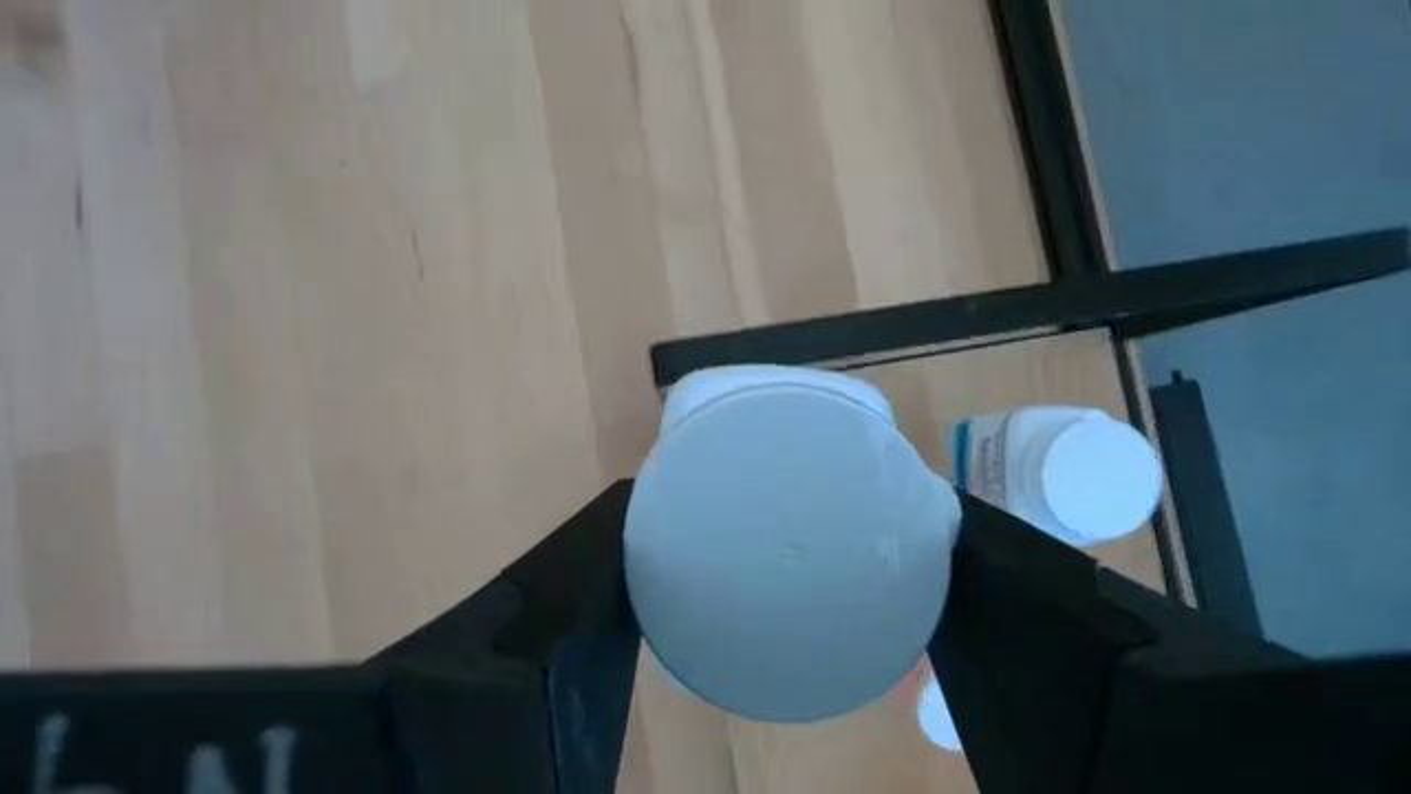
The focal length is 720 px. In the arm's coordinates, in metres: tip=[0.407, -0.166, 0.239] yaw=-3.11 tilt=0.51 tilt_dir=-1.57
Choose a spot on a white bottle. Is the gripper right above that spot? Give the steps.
White bottle: pixel (788, 567)
Spot straight below the gripper: (770, 512)
Offset right in the picture ≈ -0.001 m
Offset up in the picture ≈ -0.006 m
Picture right, in the arm's axes = (cos(yaw), sin(yaw)) = (cos(-3.11), sin(-3.11)) = (-1.000, -0.032)
Picture up, in the arm's axes = (-sin(yaw), cos(yaw)) = (0.032, -1.000)
Move = offset right × picture right + offset up × picture up = -0.001 × (-1.000, -0.032) + (-0.006) × (0.032, -1.000) = (0.001, 0.006) m
Goal = tip + move = (0.407, -0.166) + (0.001, 0.006) = (0.408, -0.160) m
Distance to move = √(0.001² + 0.006²) = 0.006 m
Lined up (within 0.02 m)? 0.006 < 0.02, so yes
